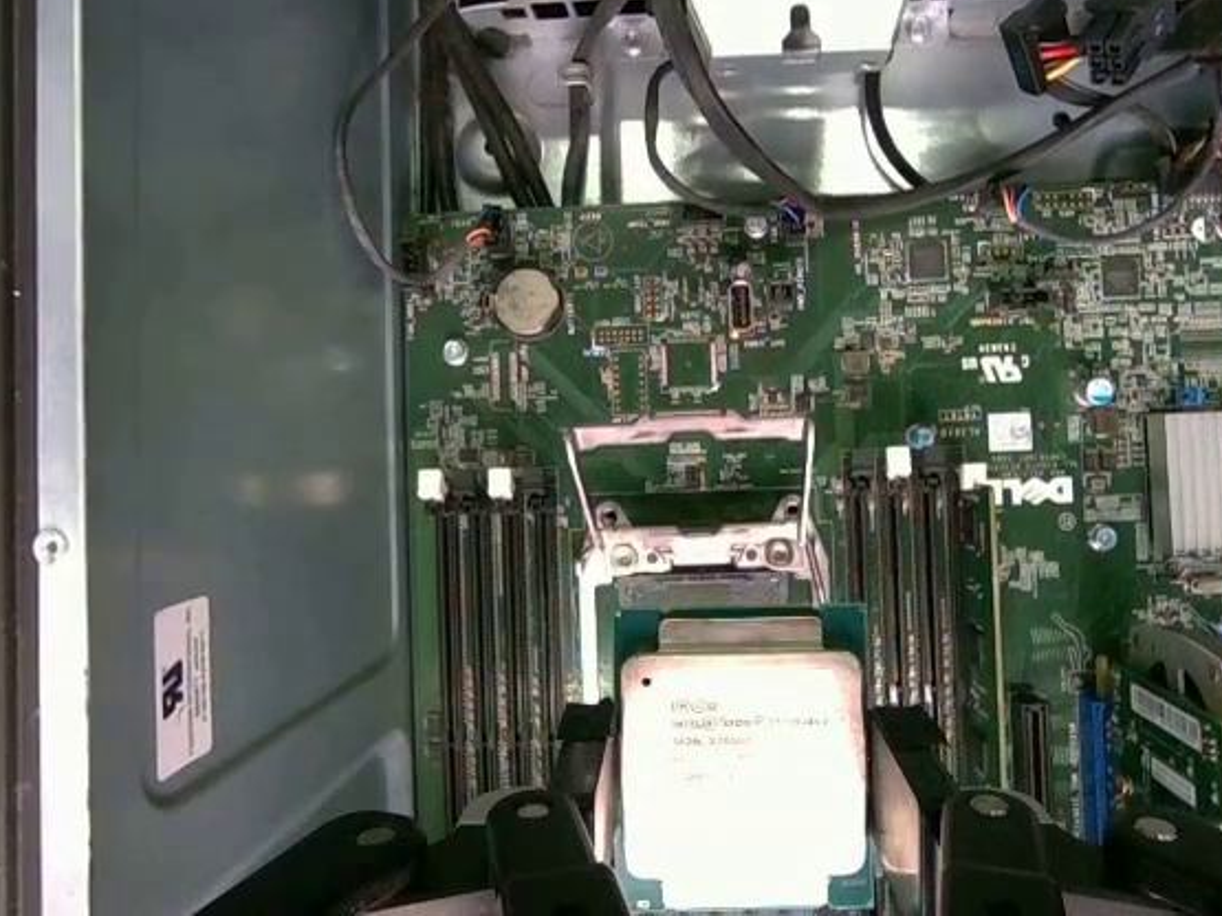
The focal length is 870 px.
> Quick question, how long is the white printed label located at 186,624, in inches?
~1.2 inches
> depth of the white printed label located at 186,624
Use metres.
~0.162 metres
